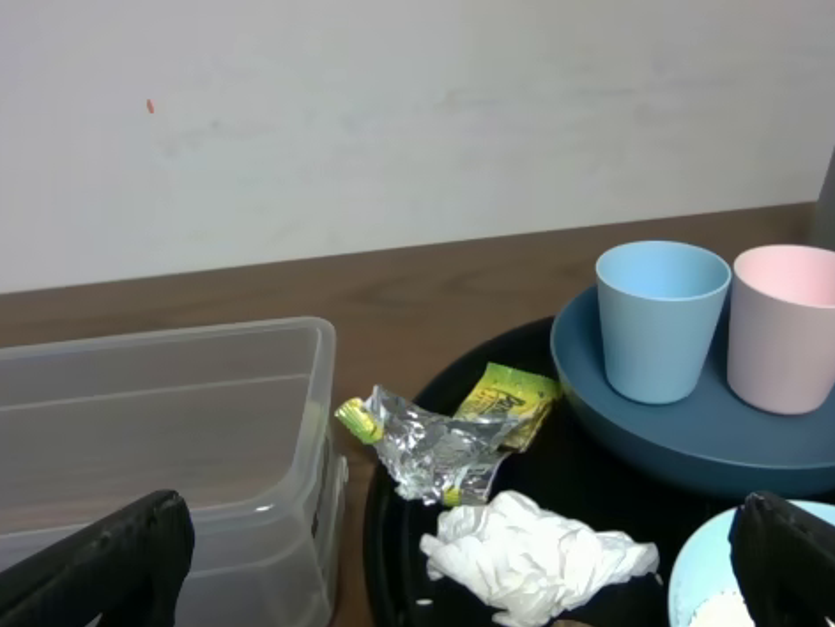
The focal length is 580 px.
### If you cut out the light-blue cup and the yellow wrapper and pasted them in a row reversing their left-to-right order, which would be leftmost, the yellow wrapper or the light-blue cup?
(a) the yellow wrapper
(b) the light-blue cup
(b)

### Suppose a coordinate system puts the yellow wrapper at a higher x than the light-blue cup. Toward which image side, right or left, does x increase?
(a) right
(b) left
(b)

